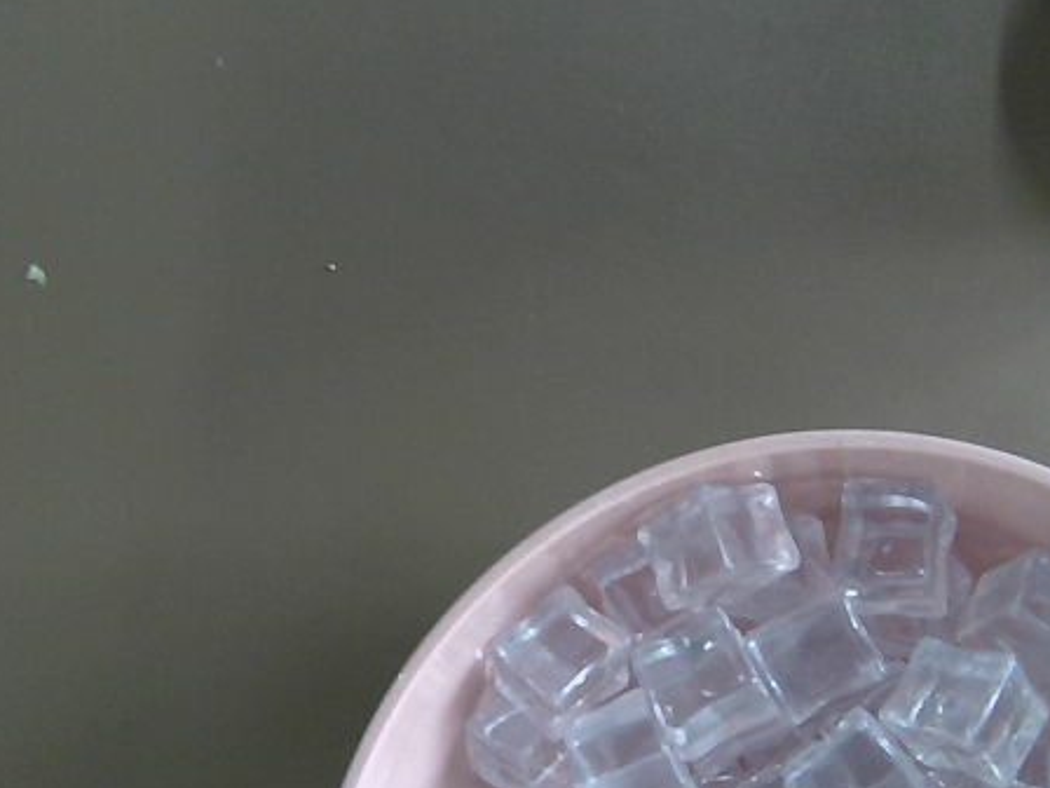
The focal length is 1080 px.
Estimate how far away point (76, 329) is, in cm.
30.6
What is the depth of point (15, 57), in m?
0.31
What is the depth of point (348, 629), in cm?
29.9
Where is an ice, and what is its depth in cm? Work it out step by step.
Location: (964, 709)
Edge pixels: (905, 671), (1029, 747)
Apparent span = sqrt((1029 - 905)**2 + (747 - 671)**2) = 145 px
Actual span ~ 3.0 cm
Depth = focal length * actual span / apparent span = 1080 * 3.0 / 145 = 22.3 cm
